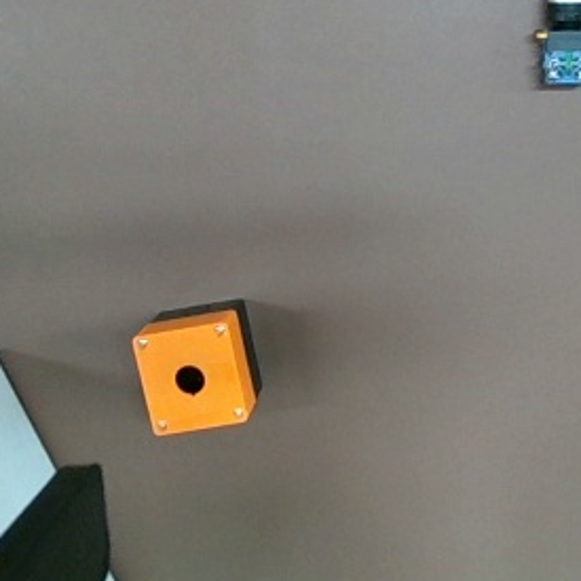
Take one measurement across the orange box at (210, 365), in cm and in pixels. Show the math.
Real size ≈ 8.4 cm
Opposite edges: (141, 380), (255, 357)
Size in pixels = √((255 − 141)² + (380 − 357)²) = 116 px
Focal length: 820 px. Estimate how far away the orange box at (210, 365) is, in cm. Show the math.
Depth = focal length × real size ÷ size in pixels = 820 × 8.4 ÷ 116 = 59.4 cm
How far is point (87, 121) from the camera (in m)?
0.63
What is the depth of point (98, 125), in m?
0.63
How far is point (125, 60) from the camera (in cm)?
62.3
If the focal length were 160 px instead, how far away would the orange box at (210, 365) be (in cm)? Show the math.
Depth = focal length × real size ÷ size in pixels = 160 × 8.4 ÷ 116 = 11.6 cm
